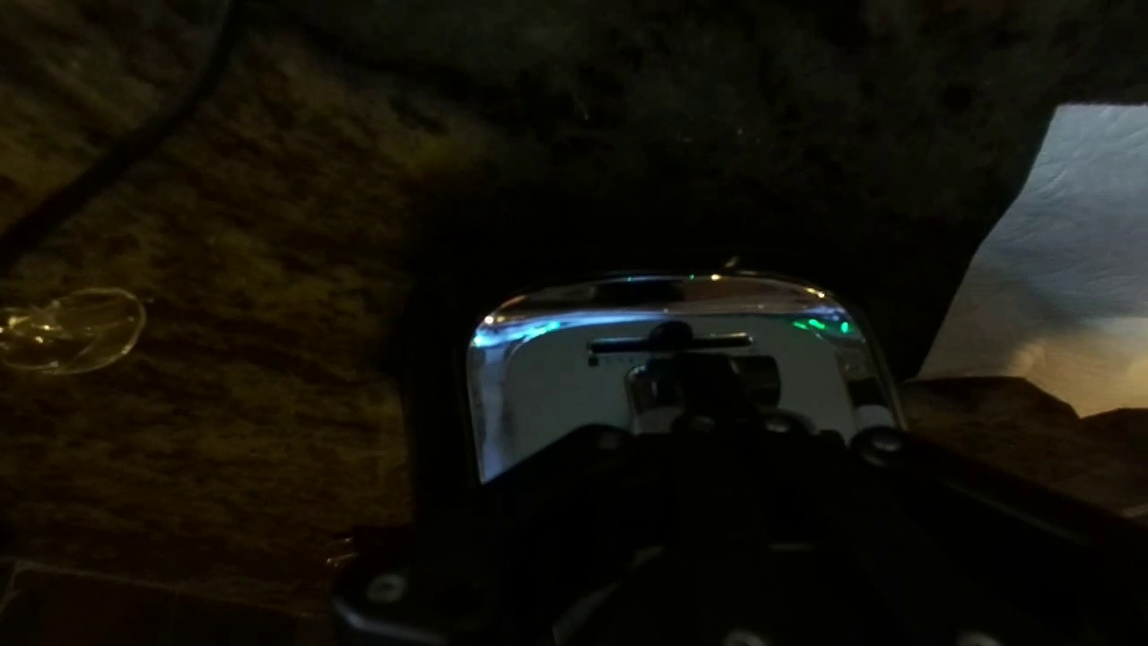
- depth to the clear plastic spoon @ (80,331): 9.6 inches
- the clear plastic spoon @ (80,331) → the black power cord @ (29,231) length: 1.8 inches
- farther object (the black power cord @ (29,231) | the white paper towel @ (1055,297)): the white paper towel
